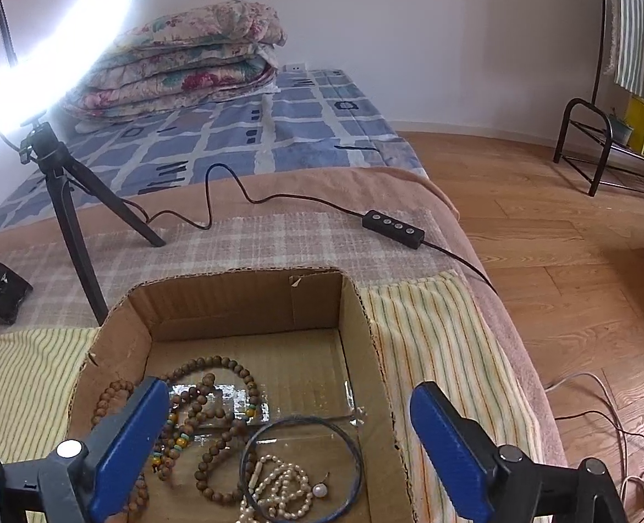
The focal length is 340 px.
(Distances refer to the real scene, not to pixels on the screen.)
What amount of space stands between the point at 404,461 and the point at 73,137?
4.169 ft

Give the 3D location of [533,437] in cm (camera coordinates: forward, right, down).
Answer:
(18.2, 15.5, 11.9)

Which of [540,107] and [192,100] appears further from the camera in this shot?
[540,107]

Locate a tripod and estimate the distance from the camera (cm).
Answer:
(64,212), 23.5 cm

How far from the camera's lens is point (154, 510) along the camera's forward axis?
0.150 metres

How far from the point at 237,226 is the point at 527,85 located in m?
1.748

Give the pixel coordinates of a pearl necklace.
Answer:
(278, 493)

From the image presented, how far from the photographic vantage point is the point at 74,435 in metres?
0.134

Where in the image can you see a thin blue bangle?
[302, 470]

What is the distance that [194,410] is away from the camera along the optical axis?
0.634ft

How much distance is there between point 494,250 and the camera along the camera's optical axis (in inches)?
33.90

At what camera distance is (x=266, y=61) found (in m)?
0.863

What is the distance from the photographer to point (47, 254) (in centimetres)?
36.1

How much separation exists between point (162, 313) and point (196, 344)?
1.44 inches

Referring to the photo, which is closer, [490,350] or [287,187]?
[490,350]

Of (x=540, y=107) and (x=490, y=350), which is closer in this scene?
(x=490, y=350)

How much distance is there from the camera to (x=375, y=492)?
154mm

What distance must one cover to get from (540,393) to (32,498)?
12.72 inches

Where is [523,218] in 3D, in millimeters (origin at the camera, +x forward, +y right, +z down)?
(981, 675, -152)

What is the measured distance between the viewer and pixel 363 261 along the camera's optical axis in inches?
12.98
